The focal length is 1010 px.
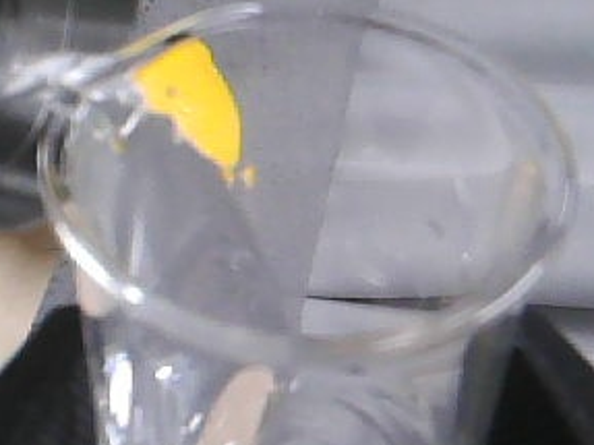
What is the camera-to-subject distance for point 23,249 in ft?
1.17

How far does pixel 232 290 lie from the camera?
0.12 metres

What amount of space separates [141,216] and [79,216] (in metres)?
0.02

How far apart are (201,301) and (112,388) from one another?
0.02 m

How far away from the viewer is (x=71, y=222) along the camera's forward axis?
0.288 feet

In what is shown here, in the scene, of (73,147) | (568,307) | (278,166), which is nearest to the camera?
(73,147)

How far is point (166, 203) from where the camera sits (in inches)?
4.27

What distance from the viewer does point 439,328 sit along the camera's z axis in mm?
87

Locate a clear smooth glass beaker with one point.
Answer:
(309, 315)

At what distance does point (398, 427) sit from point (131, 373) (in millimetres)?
25

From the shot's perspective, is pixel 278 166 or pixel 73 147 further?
pixel 278 166

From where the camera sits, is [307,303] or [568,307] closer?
[307,303]

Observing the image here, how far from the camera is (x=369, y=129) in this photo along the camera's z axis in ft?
0.39

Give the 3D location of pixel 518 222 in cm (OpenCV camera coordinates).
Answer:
(2.6, 0.0, 11.8)

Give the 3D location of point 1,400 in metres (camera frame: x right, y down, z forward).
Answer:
(-0.027, 0.016, 0.094)

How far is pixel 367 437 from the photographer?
0.09m

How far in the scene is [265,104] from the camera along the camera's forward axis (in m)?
0.11

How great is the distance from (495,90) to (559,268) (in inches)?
22.72
